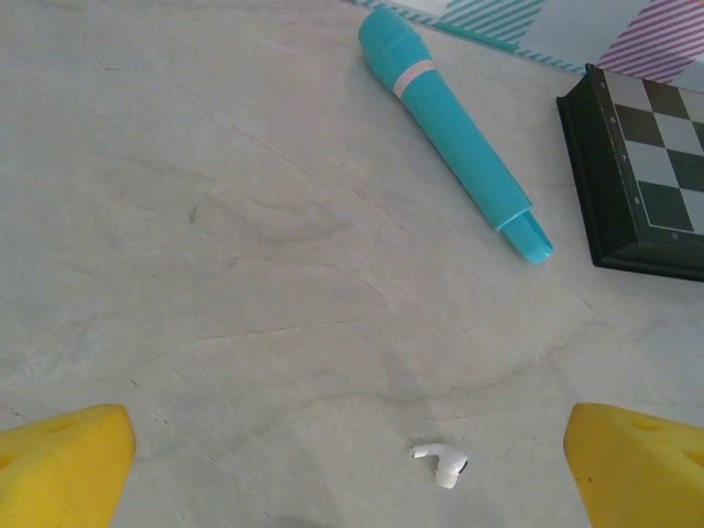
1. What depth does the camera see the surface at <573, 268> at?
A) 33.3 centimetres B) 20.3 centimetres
A
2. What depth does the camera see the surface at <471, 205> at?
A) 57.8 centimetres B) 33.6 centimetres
B
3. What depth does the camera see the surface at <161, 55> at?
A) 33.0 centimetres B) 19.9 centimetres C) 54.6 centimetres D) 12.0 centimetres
A
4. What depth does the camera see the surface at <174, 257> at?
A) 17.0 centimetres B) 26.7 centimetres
B
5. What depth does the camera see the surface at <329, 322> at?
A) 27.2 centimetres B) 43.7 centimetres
A
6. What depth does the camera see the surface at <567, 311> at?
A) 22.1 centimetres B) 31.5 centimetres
B
